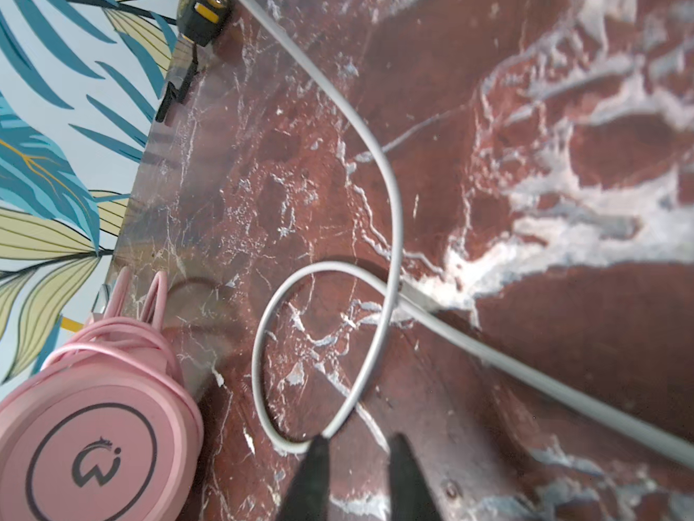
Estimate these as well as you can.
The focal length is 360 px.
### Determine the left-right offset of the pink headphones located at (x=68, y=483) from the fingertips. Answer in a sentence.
Laterally, the pink headphones located at (x=68, y=483) lies away from the gripper tips by 13.4 cm left.

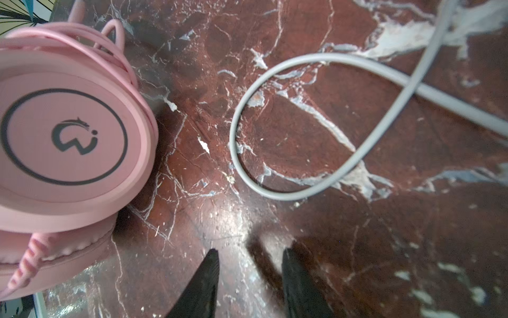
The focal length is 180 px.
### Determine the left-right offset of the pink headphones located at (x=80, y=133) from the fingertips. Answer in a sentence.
Laterally, the pink headphones located at (x=80, y=133) lies away from the gripper tips by 9.8 cm left.

